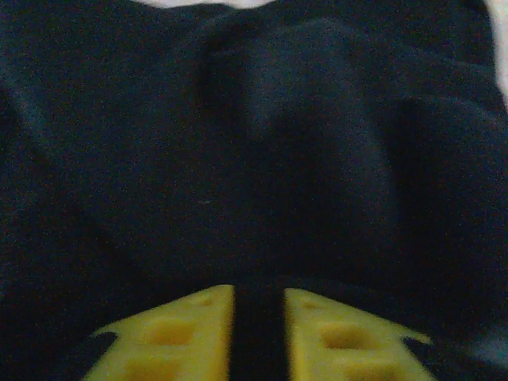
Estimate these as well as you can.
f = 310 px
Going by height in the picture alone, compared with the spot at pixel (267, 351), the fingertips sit higher.
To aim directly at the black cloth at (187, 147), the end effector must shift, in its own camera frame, up.
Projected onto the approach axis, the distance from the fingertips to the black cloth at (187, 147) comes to 3.0 cm.
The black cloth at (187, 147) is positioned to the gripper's left.
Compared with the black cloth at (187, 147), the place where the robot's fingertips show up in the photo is lower.
